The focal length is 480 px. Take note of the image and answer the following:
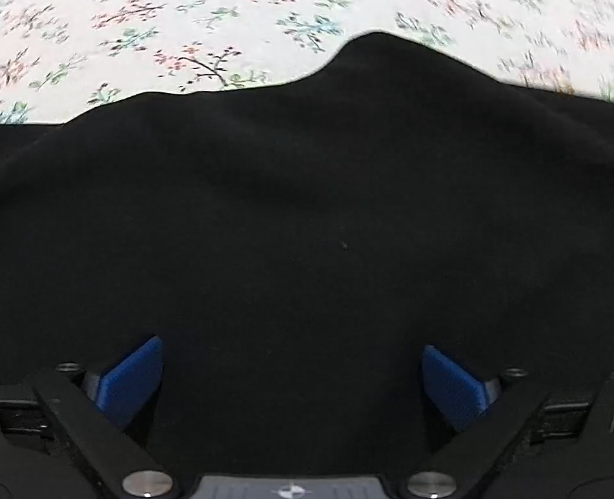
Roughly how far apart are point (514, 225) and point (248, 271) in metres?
0.10

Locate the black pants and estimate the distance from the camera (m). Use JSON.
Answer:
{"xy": [307, 193], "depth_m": 0.175}

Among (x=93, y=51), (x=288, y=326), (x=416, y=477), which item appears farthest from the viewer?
(x=93, y=51)

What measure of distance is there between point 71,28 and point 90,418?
334 millimetres

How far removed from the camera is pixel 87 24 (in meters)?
0.31

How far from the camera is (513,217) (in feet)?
0.57

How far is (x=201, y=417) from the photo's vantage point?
0.13 m

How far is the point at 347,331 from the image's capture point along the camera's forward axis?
14.8 cm

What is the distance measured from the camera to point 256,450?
0.406 feet

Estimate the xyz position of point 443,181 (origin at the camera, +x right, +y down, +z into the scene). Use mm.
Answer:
(53, -26, 181)

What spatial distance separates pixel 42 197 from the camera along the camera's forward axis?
0.542 ft

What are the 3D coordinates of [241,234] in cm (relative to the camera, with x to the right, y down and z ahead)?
(-2.2, -0.5, 16.6)

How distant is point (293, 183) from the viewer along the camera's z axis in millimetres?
176

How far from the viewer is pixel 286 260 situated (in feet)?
0.53

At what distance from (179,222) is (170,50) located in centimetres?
16.4

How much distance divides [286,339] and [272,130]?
8.8cm

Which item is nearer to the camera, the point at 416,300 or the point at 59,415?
the point at 59,415

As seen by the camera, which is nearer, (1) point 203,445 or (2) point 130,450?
(2) point 130,450
